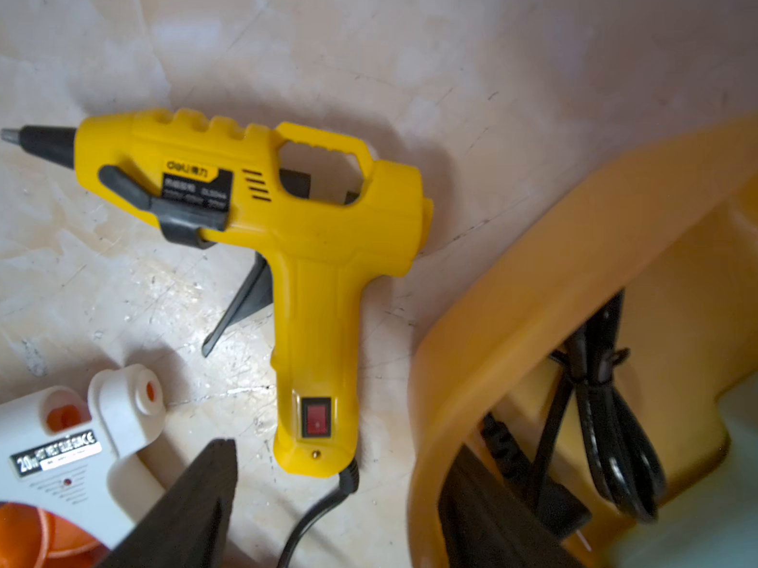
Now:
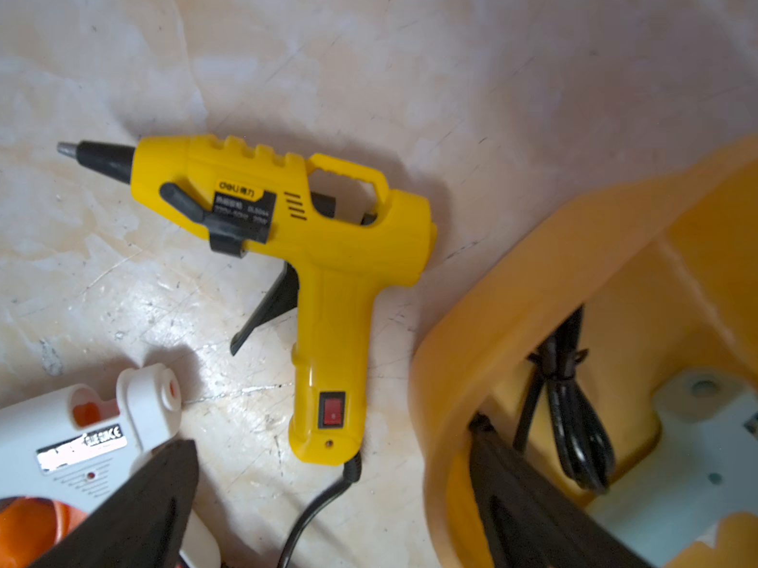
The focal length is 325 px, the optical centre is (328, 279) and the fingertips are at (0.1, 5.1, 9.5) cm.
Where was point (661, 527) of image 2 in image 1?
[724, 563]
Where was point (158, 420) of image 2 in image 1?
[133, 425]
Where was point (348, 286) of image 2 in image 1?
[327, 277]
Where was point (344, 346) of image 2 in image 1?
[325, 346]
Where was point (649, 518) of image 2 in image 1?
[708, 552]
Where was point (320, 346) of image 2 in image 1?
[298, 347]
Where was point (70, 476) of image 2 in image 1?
[46, 482]
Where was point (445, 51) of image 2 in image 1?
out of view
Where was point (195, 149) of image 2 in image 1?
[139, 125]
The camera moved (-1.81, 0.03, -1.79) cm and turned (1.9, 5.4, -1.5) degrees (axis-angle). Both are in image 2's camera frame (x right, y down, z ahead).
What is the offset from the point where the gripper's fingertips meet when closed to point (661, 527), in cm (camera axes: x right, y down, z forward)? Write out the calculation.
Same point in image 1: (724, 563)
Lens distortion: small
Without the rotation = (724, 563) rotated by (-1.9, -5.4, 1.5) degrees = (658, 562)
Disparity in y = 562 - 527 = 35 px
Pixels from centre = 562 - 279 = 283 px
Depth = (focal length * move down - pixels from centre * move ahead) / disparity = (325 * 0.03 - 283 * (-1.79)) / 35 = (9.75 - (-506.57)) / 35 = 516.32 / 35 = 14.8 cm
Right of the camera: about 15.2 cm
Down from the camera: about 10.6 cm
From the fingertips = (right, down, depth) - fingertips = (15.2, 10.6, 14.8) - (0.1, 5.1, 9.5) = (15.1, 5.5, 5.3) cm
Between the fingers? no
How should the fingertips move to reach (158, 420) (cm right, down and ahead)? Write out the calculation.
Same point in image 1: (133, 425)
Lens distortion: small
Without the rotation = (133, 425) rotated by (-1.9, -5.4, 1.5) degrees = (81, 442)
Disparity in x = 81 - 158 = -77 px
Pixels from centre = 81 - 328 = -247 px
Depth = (focal length * move right - pixels from centre * move ahead) / disparity = (325 * (-1.81) - (-247) * (-1.79)) / (-77) = (-588.25 - 442.13) / (-77) = -1030.38 / (-77) = 13.4 cm
Right of the camera: about -7.1 cm
Down from the camera: about 5.5 cm
From the fingertips = (right, down, depth) - fingertips = (-7.1, 5.5, 13.4) - (0.1, 5.1, 9.5) = (-7.2, 0.4, 3.9) cm
Between the fingers? no
